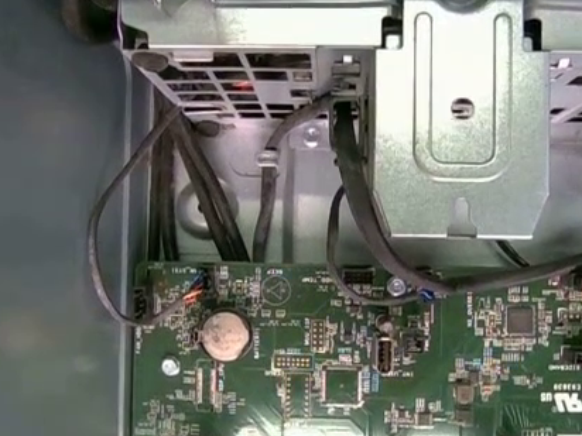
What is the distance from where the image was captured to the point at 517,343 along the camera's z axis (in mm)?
227

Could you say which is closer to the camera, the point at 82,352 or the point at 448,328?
the point at 82,352

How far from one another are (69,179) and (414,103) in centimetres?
11.3

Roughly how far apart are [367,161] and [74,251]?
0.103m

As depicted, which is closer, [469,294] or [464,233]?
[464,233]

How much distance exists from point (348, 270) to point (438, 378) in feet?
0.194

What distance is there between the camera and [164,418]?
0.235 metres

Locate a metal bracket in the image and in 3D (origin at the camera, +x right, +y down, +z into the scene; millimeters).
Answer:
(462, 107), at (47, -30, 153)

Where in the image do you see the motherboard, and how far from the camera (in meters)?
(428,374), 0.228 meters

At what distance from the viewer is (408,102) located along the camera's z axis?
0.505 feet

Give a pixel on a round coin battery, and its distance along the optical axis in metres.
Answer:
(225, 333), 0.229 metres

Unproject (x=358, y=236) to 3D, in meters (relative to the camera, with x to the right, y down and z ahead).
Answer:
(0.030, 0.008, 0.246)

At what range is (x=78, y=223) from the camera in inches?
7.59

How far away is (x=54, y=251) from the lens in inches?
6.92

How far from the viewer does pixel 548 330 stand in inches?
8.90

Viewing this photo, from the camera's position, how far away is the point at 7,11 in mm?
148

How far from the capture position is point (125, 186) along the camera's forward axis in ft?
0.761

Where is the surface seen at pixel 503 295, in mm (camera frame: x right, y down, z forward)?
(89, 32, 228)

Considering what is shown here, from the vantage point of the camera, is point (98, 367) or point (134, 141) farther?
point (134, 141)

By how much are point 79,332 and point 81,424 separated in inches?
1.27
